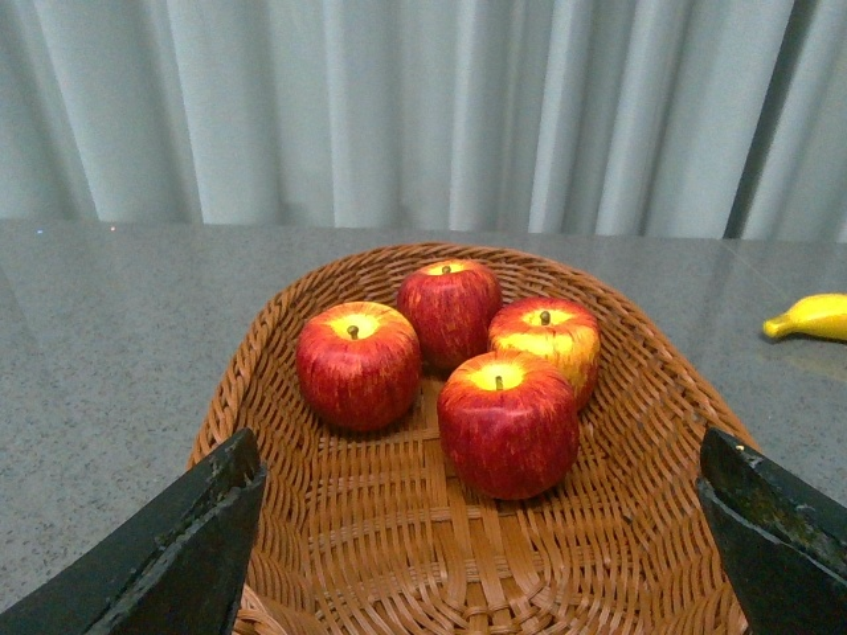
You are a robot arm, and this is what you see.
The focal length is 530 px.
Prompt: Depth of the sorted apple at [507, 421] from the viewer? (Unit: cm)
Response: 23.9 cm

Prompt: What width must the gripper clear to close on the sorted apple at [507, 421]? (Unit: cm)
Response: 6.6 cm

